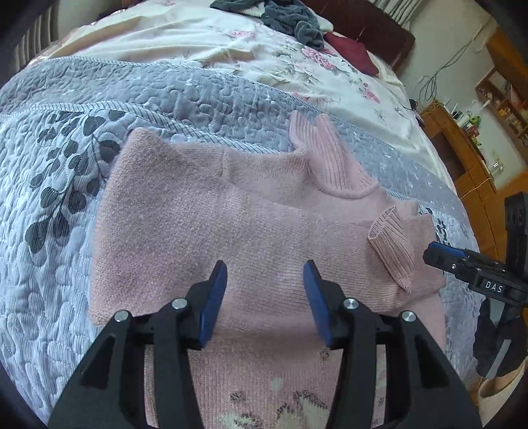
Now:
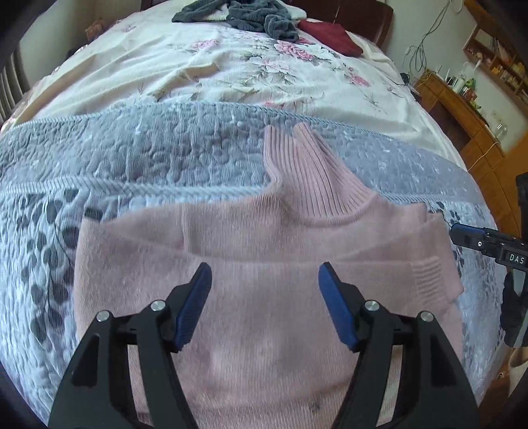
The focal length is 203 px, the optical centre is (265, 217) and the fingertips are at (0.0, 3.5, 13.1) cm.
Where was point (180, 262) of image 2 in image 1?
[220, 186]
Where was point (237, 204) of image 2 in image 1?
[271, 158]
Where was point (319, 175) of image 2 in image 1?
[334, 156]
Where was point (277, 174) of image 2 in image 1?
[302, 145]
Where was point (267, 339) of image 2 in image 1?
[290, 269]
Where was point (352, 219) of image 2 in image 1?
[357, 197]
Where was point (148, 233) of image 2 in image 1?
[194, 158]
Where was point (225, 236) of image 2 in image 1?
[257, 180]
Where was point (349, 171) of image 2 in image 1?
[356, 162]
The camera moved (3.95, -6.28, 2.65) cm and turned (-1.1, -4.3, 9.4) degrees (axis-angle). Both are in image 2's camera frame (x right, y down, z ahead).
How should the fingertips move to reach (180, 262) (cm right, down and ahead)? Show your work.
Same point in image 1: (220, 186)
Lens distortion: small
With the camera's turn undone = (220, 186) rotated by (1.1, 4.3, -9.4) degrees = (231, 189)
Disparity in y = 189 - 262 = -73 px
Pixels from centre = 189 - 217 = -28 px
Depth = (focal length * move down - pixels from centre * move ahead) / disparity = (203 * (-6.28) - (-28) * 2.65) / (-73) = (-1274.84 - (-74.2)) / (-73) = -1200.64 / (-73) = 16.4 cm
Right of the camera ≈ -7.4 cm
Down from the camera ≈ 4.0 cm
From the fingertips = (right, down, depth) - fingertips = (-7.4, 4.0, 16.4) - (0.0, 3.5, 13.1) = (-7.4, 0.5, 3.3) cm
Between the fingers? no
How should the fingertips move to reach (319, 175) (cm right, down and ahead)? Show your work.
Same point in image 1: (334, 156)
Lens distortion: too large to triangulate
Depth by eye ≈ 24.8 cm
Right of the camera ≈ 6.9 cm
Down from the camera ≈ -5.3 cm
From the fingertips = (right, down, depth) - fingertips = (6.9, -5.3, 24.8) - (0.0, 3.5, 13.1) = (6.9, -8.8, 11.7) cm
Between the fingers? no
